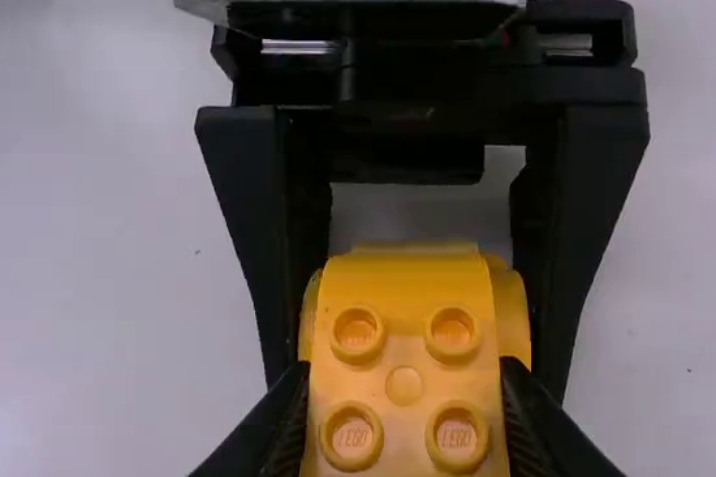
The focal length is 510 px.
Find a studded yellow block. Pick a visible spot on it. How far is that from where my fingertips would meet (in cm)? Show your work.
Where the fingertips would meet: at (411, 388), depth ≈ 9.5 cm
Studded yellow block: at (404, 339), depth ≈ 9.0 cm
Forward = object depth − fingertip depth = 9.0 − 9.5 = -0.5 cm
Right of the fingertips ≈ -0.1 cm
Down from the fingertips ≈ -1.1 cm
Total distance = √(forward² + right² + down²) = √((-0.5)² + (-0.1)² + (-1.1)²) = 1.2 cm
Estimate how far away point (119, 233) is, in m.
0.18
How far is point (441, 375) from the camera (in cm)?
8.7
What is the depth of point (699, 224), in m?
0.17
